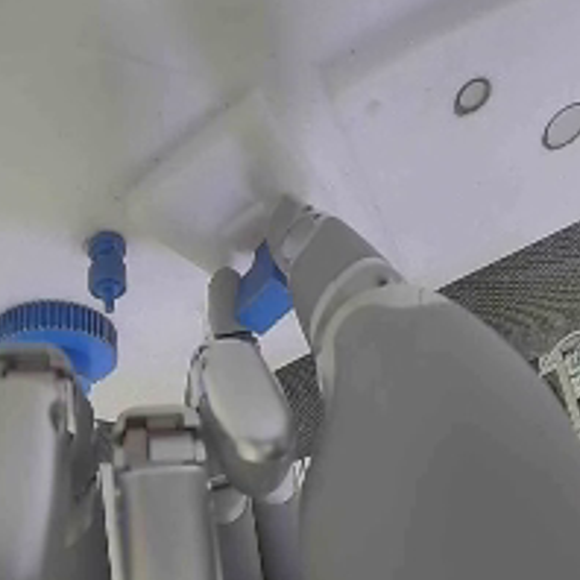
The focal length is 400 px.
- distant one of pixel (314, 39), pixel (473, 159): Pixel (473, 159).
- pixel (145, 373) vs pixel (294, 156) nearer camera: Pixel (294, 156).
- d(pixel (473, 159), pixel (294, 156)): 2.7 in.
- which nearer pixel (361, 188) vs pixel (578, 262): Pixel (361, 188).
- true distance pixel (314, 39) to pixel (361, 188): 2.1 in.
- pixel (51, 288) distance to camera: 5.8 in.
